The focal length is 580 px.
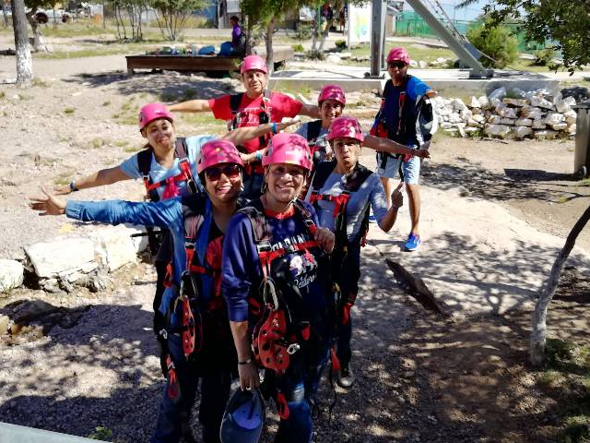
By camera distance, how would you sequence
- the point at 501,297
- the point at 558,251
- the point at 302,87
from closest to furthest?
the point at 501,297 → the point at 558,251 → the point at 302,87

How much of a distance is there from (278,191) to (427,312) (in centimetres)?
278

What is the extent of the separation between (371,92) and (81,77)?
812 cm

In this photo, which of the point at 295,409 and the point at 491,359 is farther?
the point at 491,359

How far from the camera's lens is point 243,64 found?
14.3 feet

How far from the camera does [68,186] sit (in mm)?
3711

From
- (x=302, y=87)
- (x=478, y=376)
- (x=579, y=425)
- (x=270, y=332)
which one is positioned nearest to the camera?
(x=270, y=332)

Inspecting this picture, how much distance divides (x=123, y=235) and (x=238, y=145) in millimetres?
2151

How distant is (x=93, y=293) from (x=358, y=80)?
453 inches

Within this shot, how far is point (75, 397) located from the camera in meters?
3.87

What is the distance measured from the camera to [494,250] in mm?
6098

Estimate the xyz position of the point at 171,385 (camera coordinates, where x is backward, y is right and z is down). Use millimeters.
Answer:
(-2923, -624, 823)

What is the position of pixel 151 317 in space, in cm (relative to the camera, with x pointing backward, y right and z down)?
(-488, -120, 80)

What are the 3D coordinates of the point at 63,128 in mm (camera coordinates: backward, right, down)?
(-11163, -4453, -1779)

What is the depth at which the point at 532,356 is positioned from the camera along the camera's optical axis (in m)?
3.93

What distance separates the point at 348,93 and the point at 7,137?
8.07 metres

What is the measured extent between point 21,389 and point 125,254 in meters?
1.93

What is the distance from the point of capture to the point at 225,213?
2821 mm

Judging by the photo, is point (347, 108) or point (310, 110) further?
point (347, 108)

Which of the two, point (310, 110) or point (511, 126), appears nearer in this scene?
point (310, 110)

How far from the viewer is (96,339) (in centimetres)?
455

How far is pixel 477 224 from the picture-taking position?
22.6 feet

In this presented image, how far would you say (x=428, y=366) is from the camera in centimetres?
417
